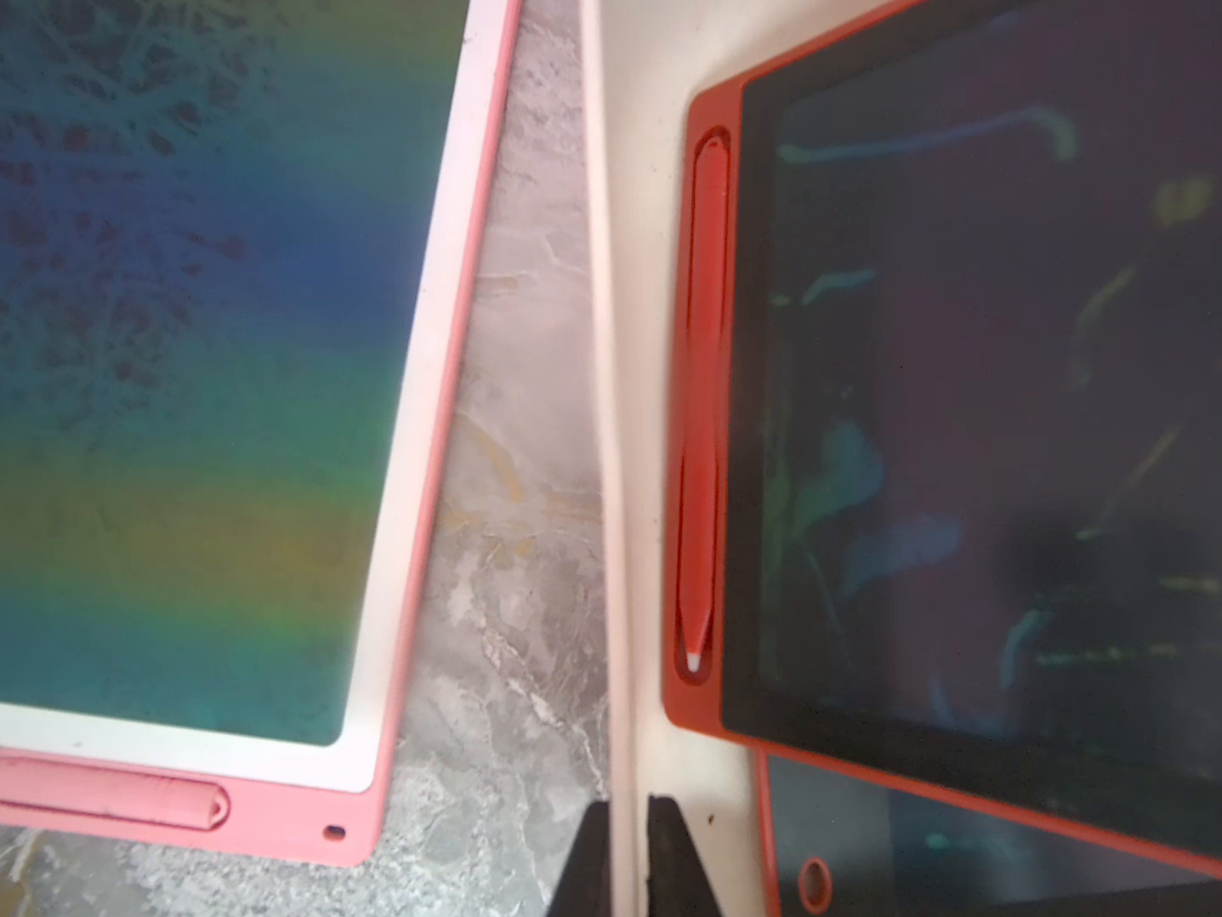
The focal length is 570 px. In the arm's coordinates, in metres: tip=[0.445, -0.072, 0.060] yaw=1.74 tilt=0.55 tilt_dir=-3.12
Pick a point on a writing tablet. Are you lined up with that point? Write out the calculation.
Writing tablet: pixel (1061, 558)
Spot straight below the gripper: (616, 737)
Gap right in the image ≈ 0.061 m
Gap up in the image ≈ 0.041 m
Image right, in the arm's axes = (cos(yaw), sin(yaw)) = (cos(1.74), sin(1.74)) = (-0.168, 0.986)
Image up, in the arm's axes = (-sin(yaw), cos(yaw)) = (-0.986, -0.168)
Move = gap right · image right + gap up · image up = 0.061 · (-0.168, 0.986) + 0.041 · (-0.986, -0.168) = (-0.051, 0.053) m
New position = tip + move = (0.445, -0.072) + (-0.051, 0.053) = (0.394, -0.019) m
Distance to move = √((-0.051)² + 0.053²) = 0.074 m
Lined up (within 0.02 m)? 0.074 ≥ 0.02, so no
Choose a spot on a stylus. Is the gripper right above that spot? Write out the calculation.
Stylus: pixel (710, 182)
Spot straight below the gripper: (616, 737)
Gap right in the image ≈ 0.019 m
Gap up in the image ≈ 0.119 m
Image right, in the arm's axes = (cos(yaw), sin(yaw)) = (cos(1.74), sin(1.74)) = (-0.168, 0.986)
Image up, in the arm's axes = (-sin(yaw), cos(yaw)) = (-0.986, -0.168)
Move = gap right · image right + gap up · image up = 0.019 · (-0.168, 0.986) + 0.119 · (-0.986, -0.168) = (-0.121, -0.001) m
New position = tip + move = (0.445, -0.072) + (-0.121, -0.001) = (0.324, -0.073) m
Distance to move = √((-0.121)² + (-0.001)²) = 0.121 m
Lined up (within 0.02 m)? 0.121 ≥ 0.02, so no
